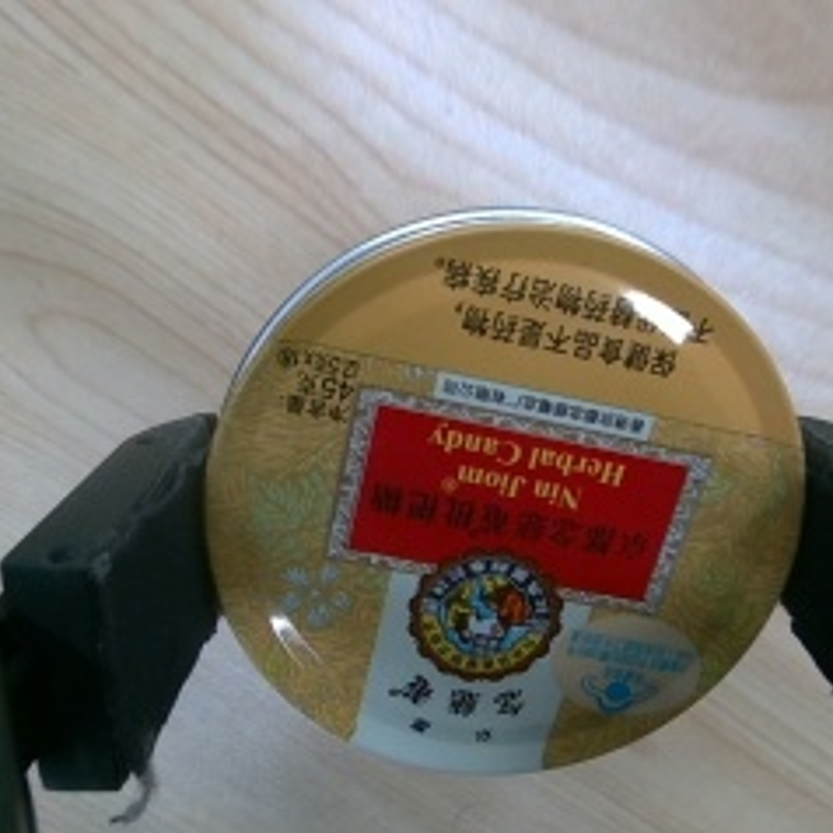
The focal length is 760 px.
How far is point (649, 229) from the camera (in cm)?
14.6
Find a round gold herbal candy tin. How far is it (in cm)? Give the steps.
Position in the image: (509, 463)
Edges: (208, 491), (799, 491)
Size in pixels = 799 - 208 = 591 px
Actual size ≈ 5.9 cm
Distance from the camera = focal length × actual size / size in pixels = 760 × 5.9 / 591 = 7.6 cm
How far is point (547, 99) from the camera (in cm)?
14.2
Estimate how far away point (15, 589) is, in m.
0.063
